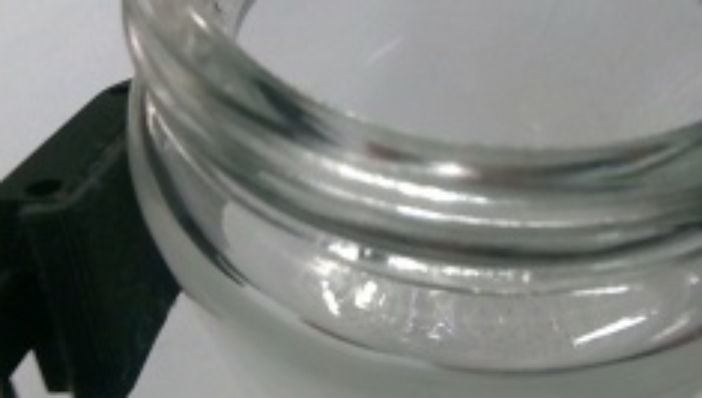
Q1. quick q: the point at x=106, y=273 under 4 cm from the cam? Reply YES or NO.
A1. NO

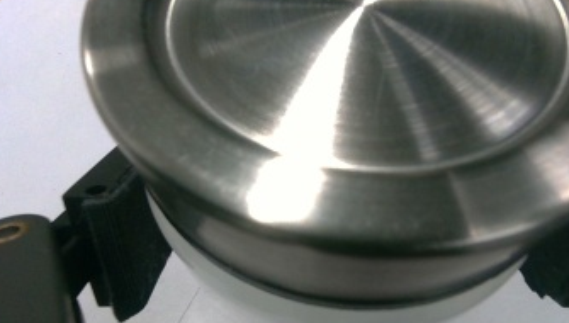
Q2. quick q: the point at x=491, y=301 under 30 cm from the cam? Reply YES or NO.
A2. YES

